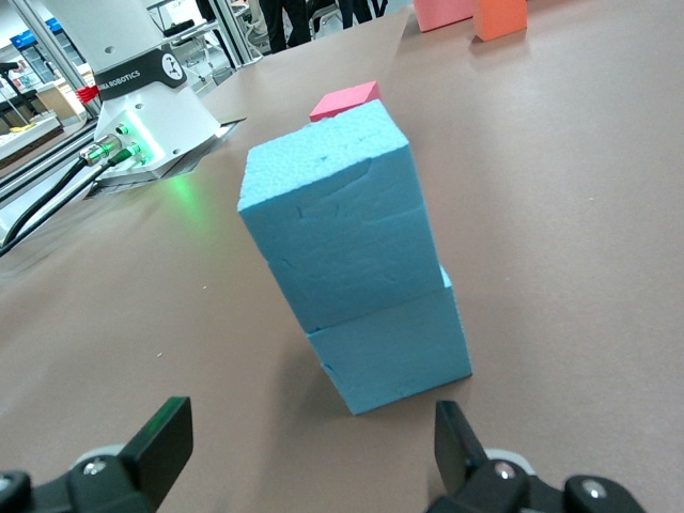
the red block seen at x=336, y=102 forward offset from the jaw tips along the gripper's axis (centimeters) ... 27.6
the resting blue block seen at x=383, y=357 lateral displacement from the gripper axis (centimeters) ... 2.8 to the right
Wrist camera up/down from the gripper's centerline toward the resting blue block seen at x=383, y=357 ... up
the red block seen at x=336, y=102 up/down from approach axis (gripper frame) (centimeters) ... 18.7 up
